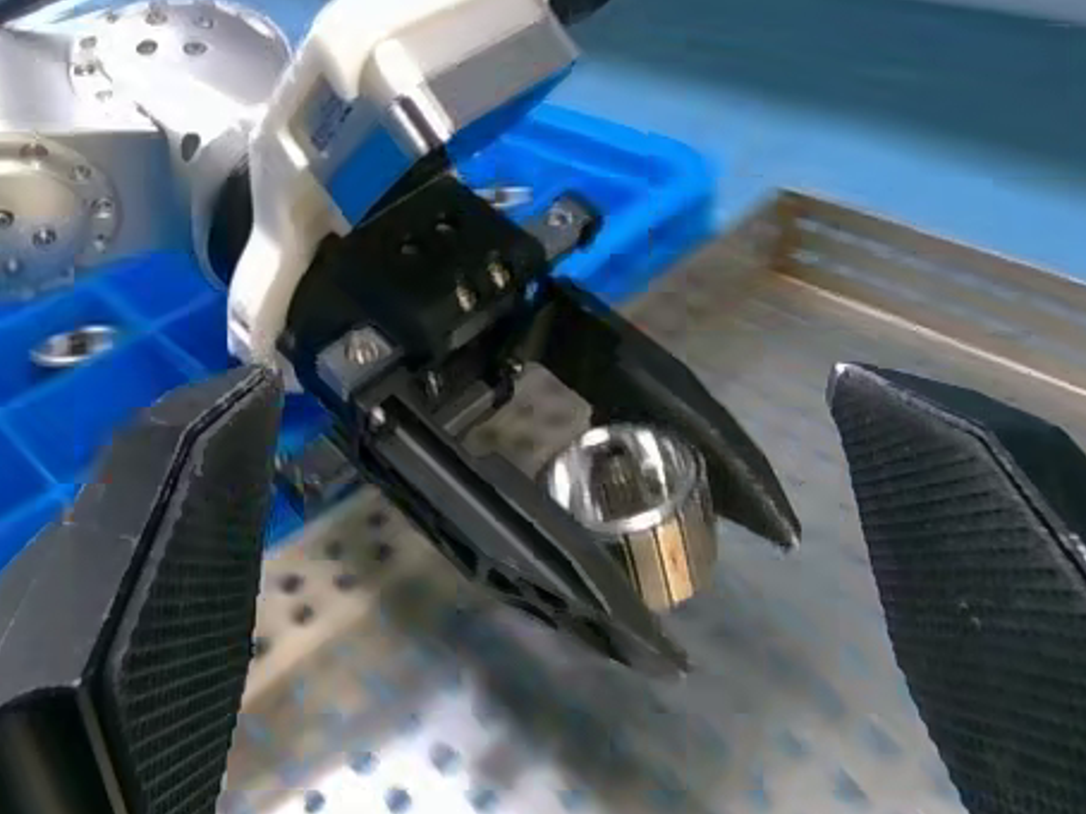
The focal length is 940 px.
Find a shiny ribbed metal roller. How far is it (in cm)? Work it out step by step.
Pixel: (630, 482)
Edge pixels: (586, 432), (709, 570)
Size in the image = √((709 - 586)² + (570 - 432)²) = 185 px
Real size ≈ 3.8 cm
Depth = focal length · real size / size in the image = 940 · 3.8 / 185 = 19.3 cm
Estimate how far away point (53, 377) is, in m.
0.335
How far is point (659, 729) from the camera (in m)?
0.225
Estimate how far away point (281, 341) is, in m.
0.218
